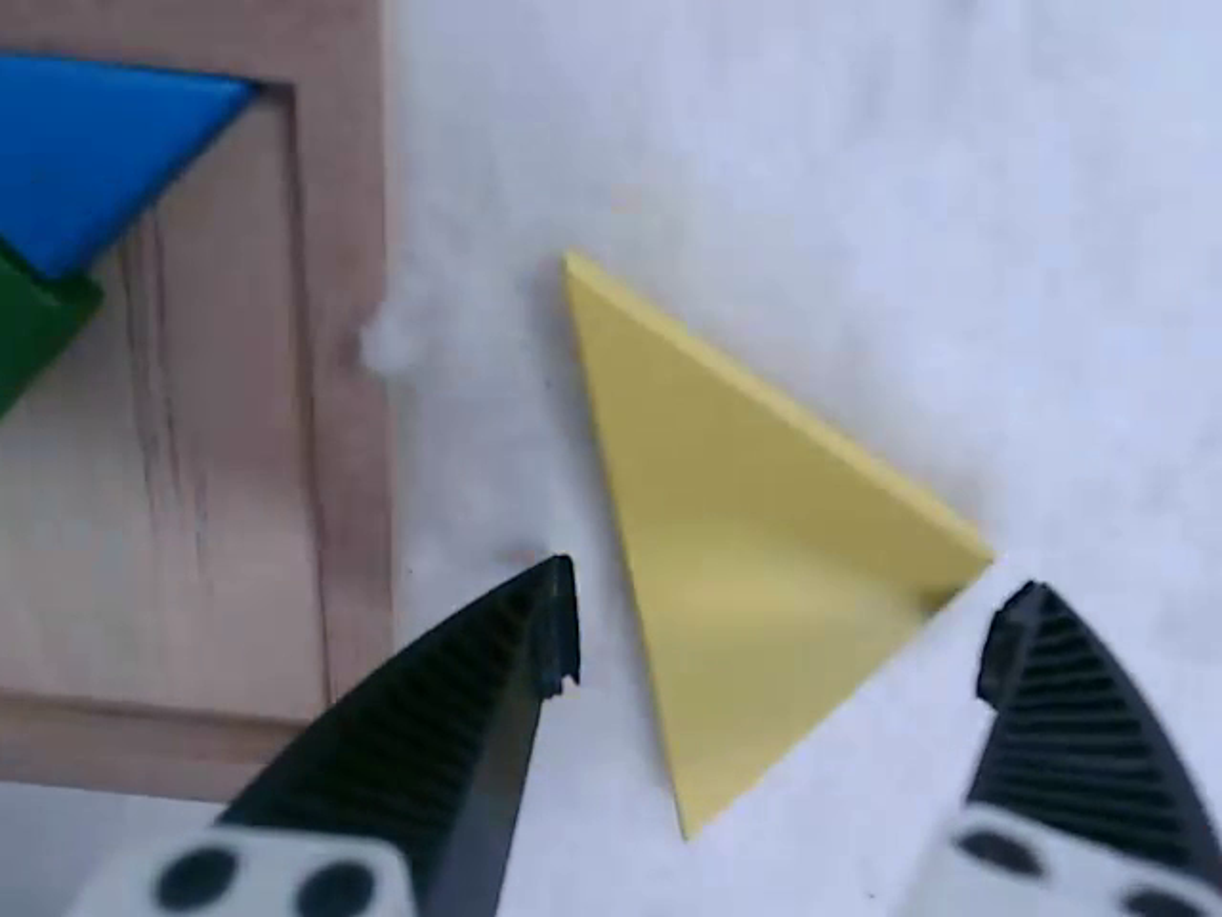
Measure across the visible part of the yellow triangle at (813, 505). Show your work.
True size ≈ 4.0 cm
Opposite edges: (624, 547), (919, 483)
Apparent size = √((919 - 624)² + (547 - 483)²) = 302 px
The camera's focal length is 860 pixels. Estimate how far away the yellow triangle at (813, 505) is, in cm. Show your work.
Distance = focal length · true size / apparent size = 860 · 4.0 / 302 = 11.4 cm
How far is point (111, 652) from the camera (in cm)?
13.3
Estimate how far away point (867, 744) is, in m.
0.138
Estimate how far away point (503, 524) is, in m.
0.121
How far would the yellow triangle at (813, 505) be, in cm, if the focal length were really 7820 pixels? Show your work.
Distance = focal length · true size / apparent size = 7820 · 4.0 / 302 = 103.6 cm
